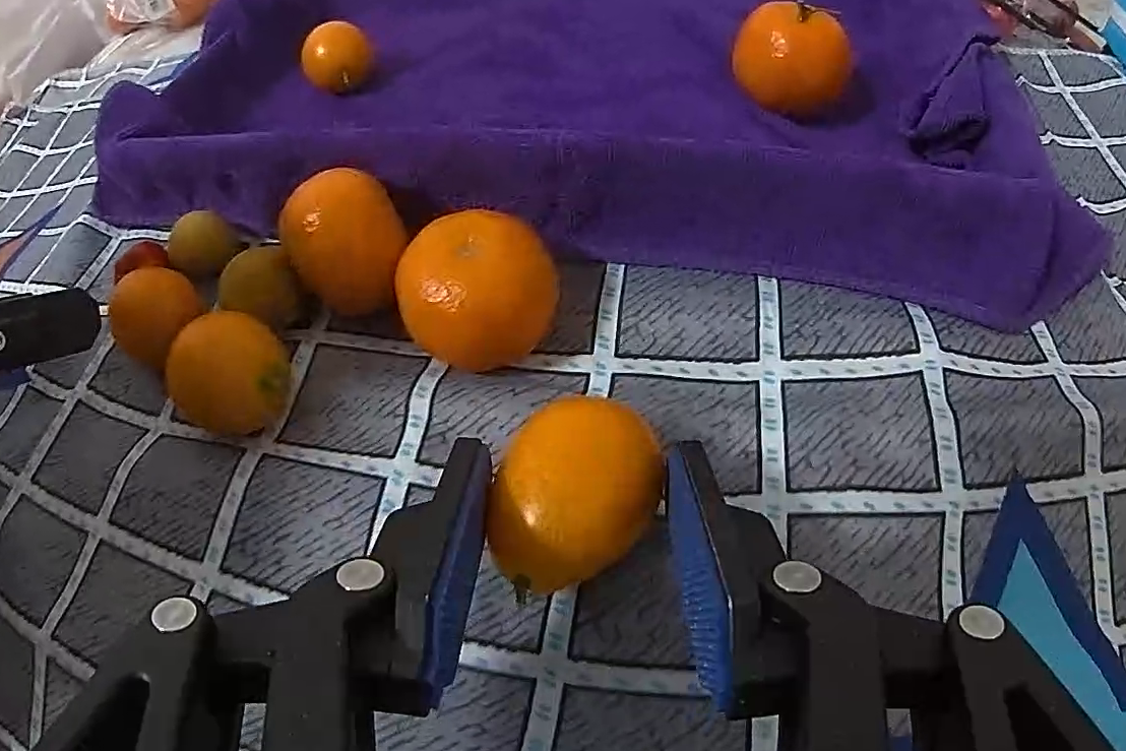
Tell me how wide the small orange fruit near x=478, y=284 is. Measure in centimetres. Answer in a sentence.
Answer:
The small orange fruit near x=478, y=284 is approximately 4.0 cm in width.
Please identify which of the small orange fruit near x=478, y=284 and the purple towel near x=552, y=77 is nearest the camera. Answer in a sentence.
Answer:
Of the two, the small orange fruit near x=478, y=284 and the purple towel near x=552, y=77, the one nearest the camera is the small orange fruit.
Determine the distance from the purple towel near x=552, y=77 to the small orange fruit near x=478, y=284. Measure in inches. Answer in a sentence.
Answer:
The segment joining the purple towel near x=552, y=77 and the small orange fruit near x=478, y=284 has a length of 5.1 in.
